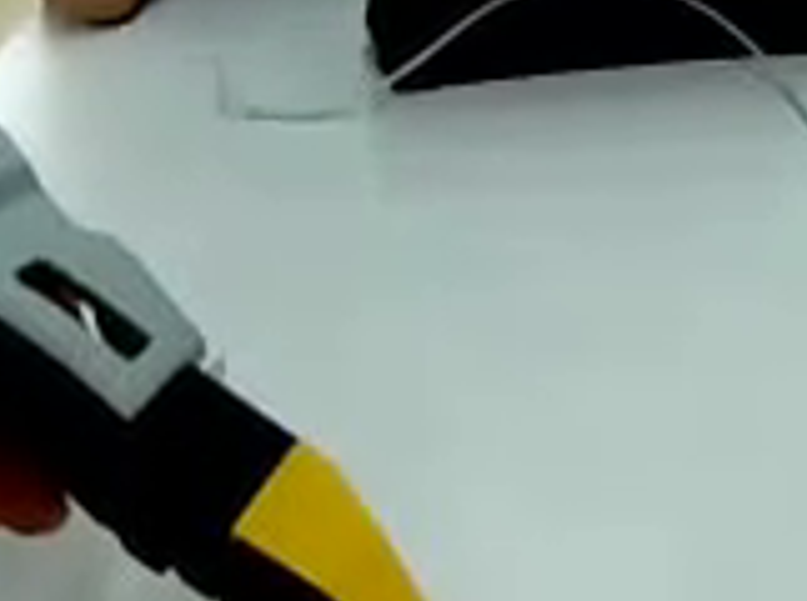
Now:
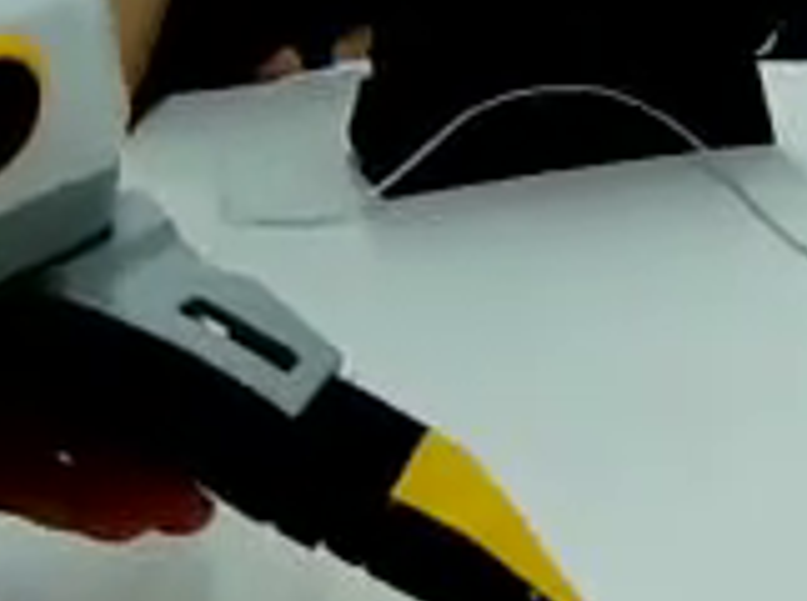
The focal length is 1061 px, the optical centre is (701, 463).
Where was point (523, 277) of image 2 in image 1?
[535, 192]
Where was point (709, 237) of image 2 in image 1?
[759, 154]
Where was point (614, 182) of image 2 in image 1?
[655, 85]
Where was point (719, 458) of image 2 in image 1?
[732, 429]
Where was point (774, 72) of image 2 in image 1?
out of view
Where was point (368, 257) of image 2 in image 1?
[372, 155]
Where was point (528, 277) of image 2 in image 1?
[541, 192]
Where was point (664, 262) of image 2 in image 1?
[699, 183]
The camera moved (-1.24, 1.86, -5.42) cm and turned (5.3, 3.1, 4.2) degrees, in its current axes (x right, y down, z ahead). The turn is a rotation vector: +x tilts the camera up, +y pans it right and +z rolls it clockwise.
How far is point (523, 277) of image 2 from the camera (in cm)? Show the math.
Match in image 1: (535, 192)
Lens distortion: too large to triangulate
Depth: about 42.1 cm
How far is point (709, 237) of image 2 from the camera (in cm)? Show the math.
Match in image 1: (759, 154)
Lens distortion: too large to triangulate
Depth: about 46.9 cm
